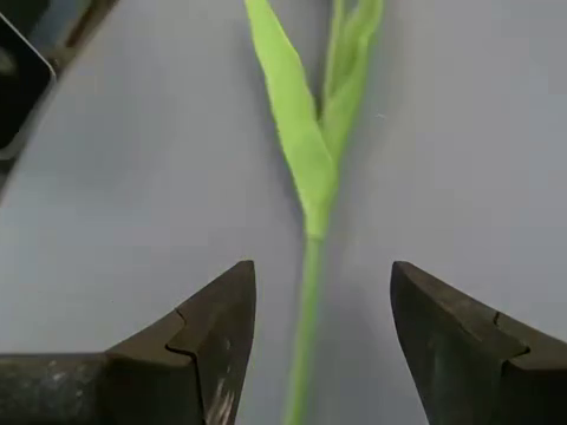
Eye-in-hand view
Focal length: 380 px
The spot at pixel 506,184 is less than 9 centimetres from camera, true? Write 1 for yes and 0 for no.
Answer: 0
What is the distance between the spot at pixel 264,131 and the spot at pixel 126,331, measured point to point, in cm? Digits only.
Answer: 9.1
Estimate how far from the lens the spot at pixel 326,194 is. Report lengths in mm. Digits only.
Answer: 140
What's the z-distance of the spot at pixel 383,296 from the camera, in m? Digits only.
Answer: 0.131
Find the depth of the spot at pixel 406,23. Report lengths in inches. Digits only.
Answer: 6.7
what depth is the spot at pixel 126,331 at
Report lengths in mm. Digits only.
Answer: 133
